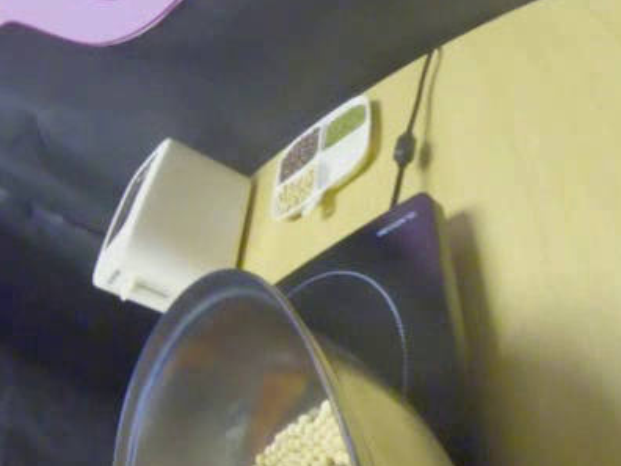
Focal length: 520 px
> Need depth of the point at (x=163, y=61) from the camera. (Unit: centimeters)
I'd estimate 64.7 cm.
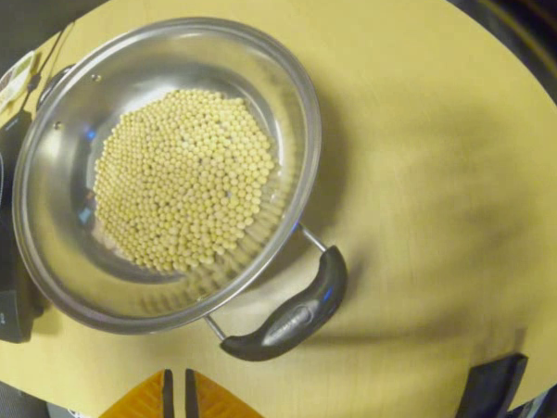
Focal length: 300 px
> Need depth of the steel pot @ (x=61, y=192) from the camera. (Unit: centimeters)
I'd estimate 23.4 cm.
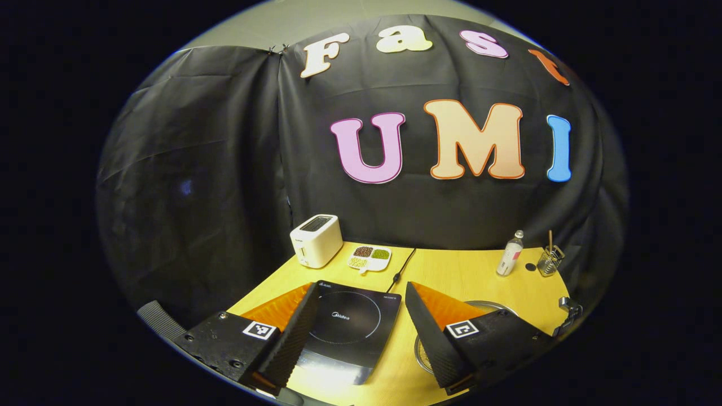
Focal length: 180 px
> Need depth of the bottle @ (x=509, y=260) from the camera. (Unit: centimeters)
I'd estimate 41.5 cm.
